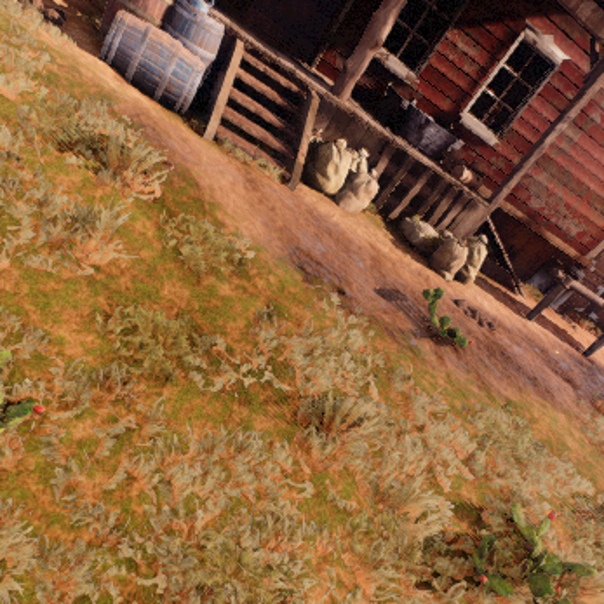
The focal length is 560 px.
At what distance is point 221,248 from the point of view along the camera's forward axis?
456 cm

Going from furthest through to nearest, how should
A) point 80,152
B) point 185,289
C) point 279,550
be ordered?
point 80,152 > point 185,289 > point 279,550

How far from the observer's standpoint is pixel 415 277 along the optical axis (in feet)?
24.7

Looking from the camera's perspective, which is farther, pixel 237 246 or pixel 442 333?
pixel 442 333

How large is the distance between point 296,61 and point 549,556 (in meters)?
7.71

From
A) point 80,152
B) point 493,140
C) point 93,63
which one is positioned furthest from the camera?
point 493,140

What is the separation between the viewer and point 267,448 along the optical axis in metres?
3.50

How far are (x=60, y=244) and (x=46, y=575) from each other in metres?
2.14

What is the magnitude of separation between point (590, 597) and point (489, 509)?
0.88m

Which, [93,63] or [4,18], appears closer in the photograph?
[4,18]

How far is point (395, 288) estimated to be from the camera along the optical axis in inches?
261

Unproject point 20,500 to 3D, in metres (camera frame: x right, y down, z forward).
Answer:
(-1.43, 1.01, 2.60)

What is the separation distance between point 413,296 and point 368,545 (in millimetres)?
3881

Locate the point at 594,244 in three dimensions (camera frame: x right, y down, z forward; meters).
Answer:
(6.05, -1.07, 12.46)

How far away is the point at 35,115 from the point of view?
14.7 feet

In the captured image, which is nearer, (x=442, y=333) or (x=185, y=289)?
(x=185, y=289)

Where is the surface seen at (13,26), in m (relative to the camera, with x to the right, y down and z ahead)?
(-2.48, -2.30, 4.93)

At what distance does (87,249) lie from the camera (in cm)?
383

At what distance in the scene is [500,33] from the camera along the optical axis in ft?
33.2

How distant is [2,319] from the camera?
322cm

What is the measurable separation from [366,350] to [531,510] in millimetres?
1920

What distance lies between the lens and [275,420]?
3817 millimetres

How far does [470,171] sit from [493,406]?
4788 mm
